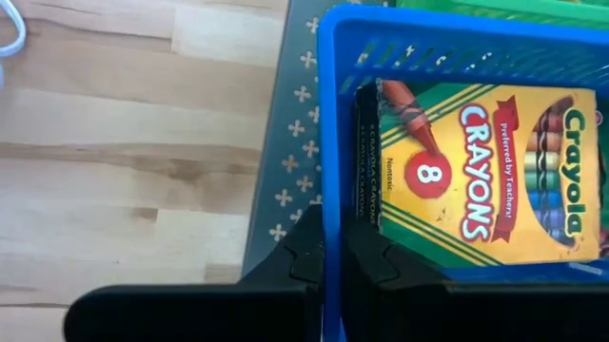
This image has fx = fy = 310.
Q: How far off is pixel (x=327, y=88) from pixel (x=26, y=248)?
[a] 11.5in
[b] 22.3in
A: a
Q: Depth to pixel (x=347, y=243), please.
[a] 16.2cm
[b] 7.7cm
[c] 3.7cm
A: b
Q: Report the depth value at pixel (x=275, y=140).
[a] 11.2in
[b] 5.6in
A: b
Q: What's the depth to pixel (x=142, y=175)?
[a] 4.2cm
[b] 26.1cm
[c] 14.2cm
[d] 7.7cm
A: b
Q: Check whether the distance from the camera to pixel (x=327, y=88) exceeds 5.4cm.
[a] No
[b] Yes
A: b
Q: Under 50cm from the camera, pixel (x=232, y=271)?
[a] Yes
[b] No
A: a
